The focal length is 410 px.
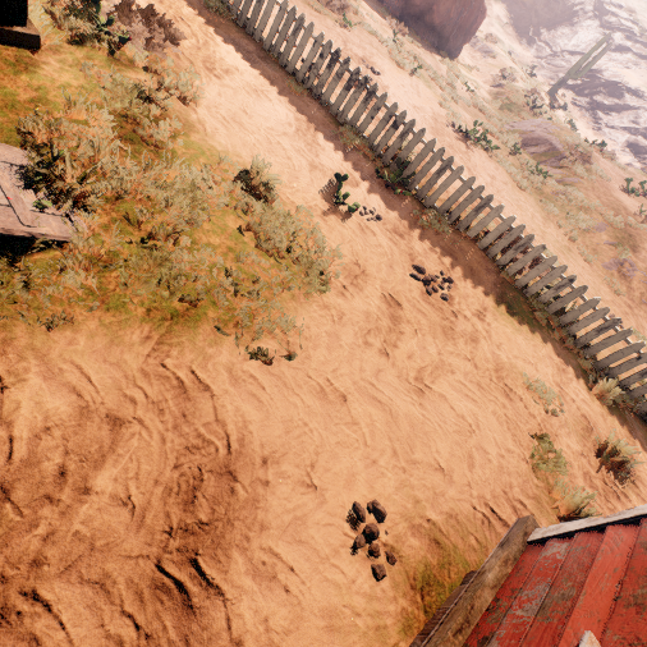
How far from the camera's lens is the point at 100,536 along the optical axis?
2.58 metres

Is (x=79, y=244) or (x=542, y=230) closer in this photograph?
(x=79, y=244)

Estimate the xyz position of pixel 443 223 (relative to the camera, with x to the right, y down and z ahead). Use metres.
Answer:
(2.29, -1.94, 7.72)

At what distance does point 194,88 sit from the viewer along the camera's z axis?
5.89 m

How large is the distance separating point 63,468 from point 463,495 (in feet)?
11.1

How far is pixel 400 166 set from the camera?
24.9ft

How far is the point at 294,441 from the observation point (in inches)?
144

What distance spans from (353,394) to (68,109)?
4.24 metres

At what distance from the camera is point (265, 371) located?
12.8 ft

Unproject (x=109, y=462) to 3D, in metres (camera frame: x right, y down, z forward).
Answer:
(-1.43, 0.92, 2.80)

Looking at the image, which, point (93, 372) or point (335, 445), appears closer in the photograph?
point (93, 372)

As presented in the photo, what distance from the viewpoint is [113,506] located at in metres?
2.70

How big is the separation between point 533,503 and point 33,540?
4526 millimetres

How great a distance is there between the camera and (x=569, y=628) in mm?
2060

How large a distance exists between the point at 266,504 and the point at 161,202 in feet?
9.91

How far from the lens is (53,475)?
2.60 metres

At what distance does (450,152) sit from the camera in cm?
1033

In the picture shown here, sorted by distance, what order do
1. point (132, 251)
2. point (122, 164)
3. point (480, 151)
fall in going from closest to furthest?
point (132, 251) → point (122, 164) → point (480, 151)

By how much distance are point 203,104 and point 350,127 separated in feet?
10.5

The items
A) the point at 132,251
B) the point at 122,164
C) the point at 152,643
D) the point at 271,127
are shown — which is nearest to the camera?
the point at 152,643

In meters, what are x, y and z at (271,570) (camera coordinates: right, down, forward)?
(-0.36, 1.72, 2.99)

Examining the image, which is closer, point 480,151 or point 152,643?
point 152,643

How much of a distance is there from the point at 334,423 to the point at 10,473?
248 cm
